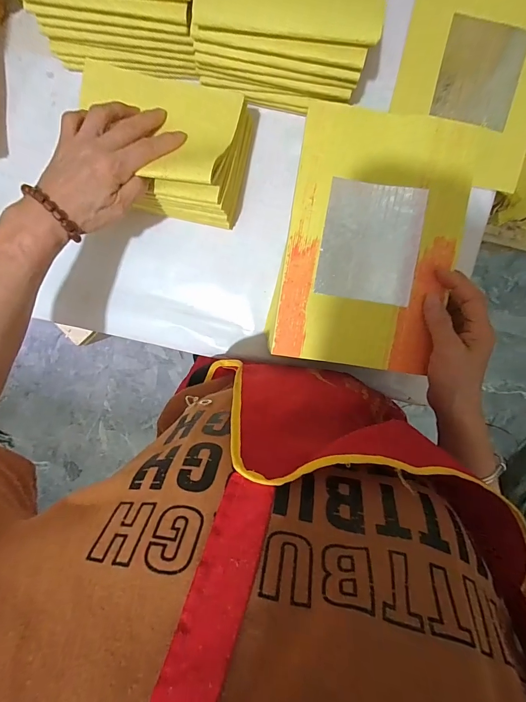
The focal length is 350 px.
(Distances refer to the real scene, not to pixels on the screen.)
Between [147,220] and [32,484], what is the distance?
1.005 feet

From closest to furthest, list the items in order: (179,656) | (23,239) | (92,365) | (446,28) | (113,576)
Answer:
(179,656) → (113,576) → (23,239) → (446,28) → (92,365)

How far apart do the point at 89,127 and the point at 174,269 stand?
0.165 m

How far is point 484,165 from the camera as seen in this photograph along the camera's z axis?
413 millimetres

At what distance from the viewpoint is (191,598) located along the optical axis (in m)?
0.146

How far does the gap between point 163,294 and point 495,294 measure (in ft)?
4.229

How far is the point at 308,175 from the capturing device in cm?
31.9

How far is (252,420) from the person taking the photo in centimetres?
23.7

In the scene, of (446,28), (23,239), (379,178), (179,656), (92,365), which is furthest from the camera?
(92,365)

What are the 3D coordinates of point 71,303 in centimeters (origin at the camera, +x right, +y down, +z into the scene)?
(-23.3, -5.8, 43.1)

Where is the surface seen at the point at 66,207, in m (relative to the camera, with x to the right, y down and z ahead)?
(-0.168, -0.123, 0.302)

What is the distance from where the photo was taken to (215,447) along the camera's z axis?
20.8 cm

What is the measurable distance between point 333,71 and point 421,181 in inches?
5.30

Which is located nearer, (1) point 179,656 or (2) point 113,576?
(1) point 179,656

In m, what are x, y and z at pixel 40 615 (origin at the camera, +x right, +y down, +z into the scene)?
(-0.092, 0.109, 0.146)

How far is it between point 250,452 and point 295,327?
0.156 metres

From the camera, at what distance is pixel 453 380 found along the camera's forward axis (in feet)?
1.022

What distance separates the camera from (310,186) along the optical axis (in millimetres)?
320

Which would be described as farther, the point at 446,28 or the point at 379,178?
the point at 446,28

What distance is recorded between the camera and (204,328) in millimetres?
451

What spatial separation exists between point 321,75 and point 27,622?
1.474ft

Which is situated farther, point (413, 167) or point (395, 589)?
point (413, 167)

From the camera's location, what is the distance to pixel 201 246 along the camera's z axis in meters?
0.432
